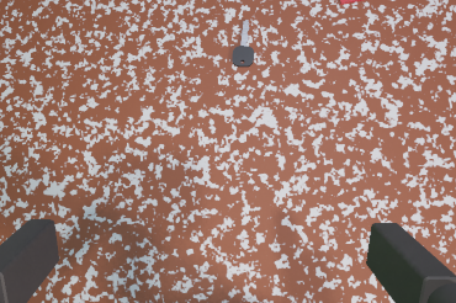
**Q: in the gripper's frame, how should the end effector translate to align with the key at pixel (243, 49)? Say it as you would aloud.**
three centimetres right, seven centimetres up

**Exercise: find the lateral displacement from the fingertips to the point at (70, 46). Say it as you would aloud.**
fifteen centimetres left

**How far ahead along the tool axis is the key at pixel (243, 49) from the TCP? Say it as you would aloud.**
twenty-eight centimetres

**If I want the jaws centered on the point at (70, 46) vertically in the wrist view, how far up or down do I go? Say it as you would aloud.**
seven centimetres up

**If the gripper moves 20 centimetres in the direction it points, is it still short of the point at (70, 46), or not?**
yes

